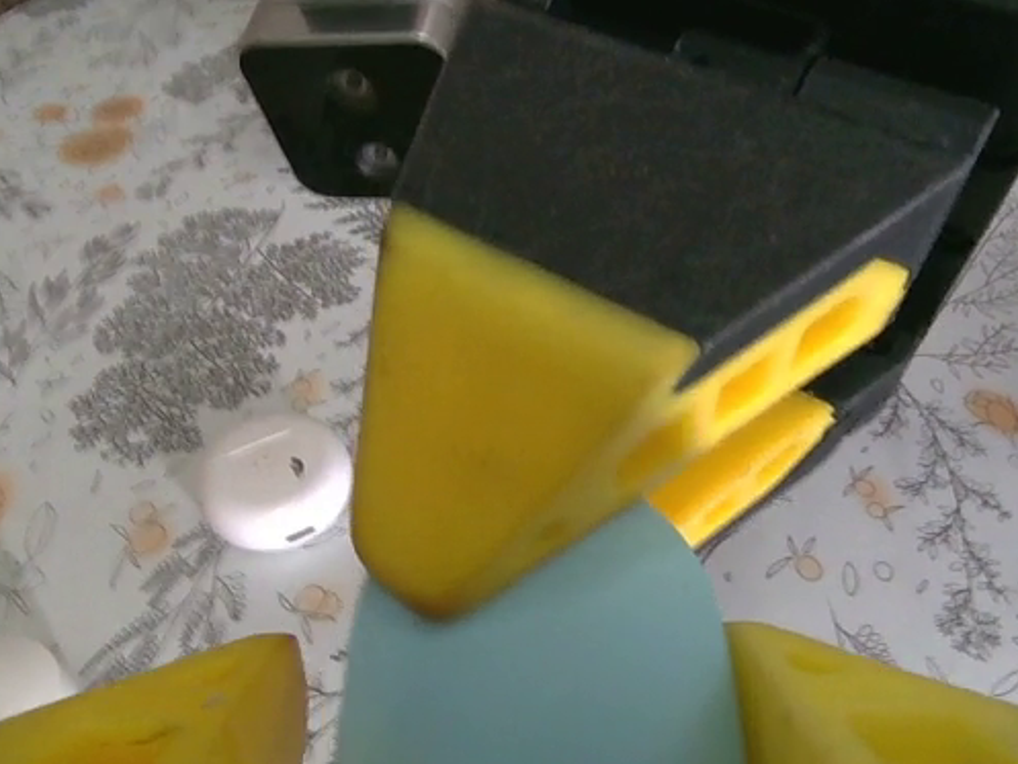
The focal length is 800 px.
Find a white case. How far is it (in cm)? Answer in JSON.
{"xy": [273, 484], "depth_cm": 24.5}
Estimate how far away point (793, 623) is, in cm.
23.2
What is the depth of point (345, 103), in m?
0.148
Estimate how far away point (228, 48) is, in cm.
51.5
